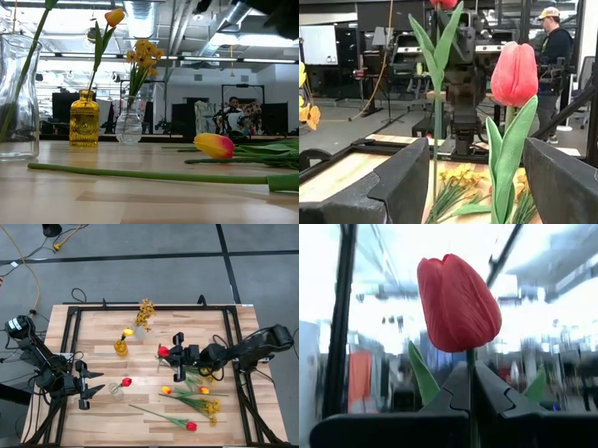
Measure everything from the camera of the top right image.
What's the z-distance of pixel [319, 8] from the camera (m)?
About 4.937 m from the camera.

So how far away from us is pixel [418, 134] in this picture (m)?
Looks like 2.437 m.

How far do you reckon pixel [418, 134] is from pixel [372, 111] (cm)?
It's about 266.7 cm.

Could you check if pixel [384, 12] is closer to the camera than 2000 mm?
No

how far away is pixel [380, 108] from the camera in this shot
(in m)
5.045 m from the camera.

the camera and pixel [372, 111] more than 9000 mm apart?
No

